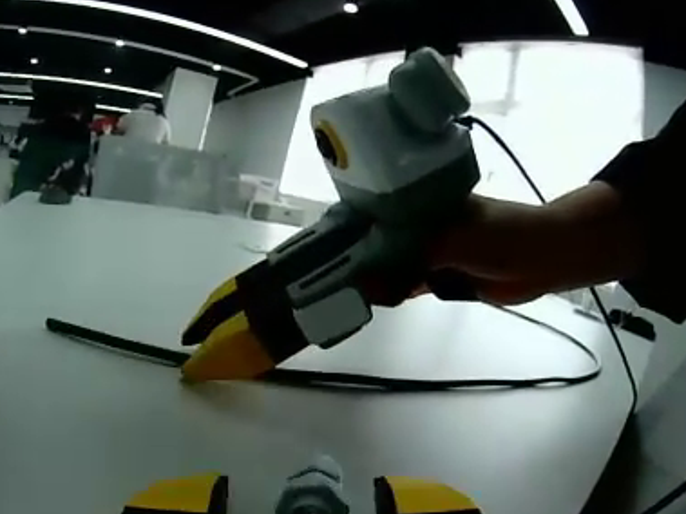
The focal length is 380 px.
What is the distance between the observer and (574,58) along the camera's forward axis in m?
2.37

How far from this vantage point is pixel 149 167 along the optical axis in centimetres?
111.7

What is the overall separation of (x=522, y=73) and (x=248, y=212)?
2.98m

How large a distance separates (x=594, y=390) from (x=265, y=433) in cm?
41.0

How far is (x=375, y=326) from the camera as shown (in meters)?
0.40

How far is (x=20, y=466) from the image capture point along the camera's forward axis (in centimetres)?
8.5

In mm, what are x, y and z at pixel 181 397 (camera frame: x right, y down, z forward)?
(-81, 70, 173)

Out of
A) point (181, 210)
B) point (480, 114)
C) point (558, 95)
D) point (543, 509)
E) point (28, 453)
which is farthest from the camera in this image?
point (480, 114)

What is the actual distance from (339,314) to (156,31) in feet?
19.41

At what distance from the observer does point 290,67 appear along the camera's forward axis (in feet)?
16.75

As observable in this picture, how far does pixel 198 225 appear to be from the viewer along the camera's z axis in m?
0.87

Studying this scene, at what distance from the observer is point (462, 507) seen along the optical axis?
0.270 feet

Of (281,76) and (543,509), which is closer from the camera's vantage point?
(543,509)

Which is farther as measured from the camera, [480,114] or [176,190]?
[480,114]

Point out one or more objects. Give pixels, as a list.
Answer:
- cable gland [312,500]

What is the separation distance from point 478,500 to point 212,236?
69.3 centimetres

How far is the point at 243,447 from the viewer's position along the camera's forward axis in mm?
149

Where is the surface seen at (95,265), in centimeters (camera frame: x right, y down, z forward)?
(-26.3, 0.2, 34.7)
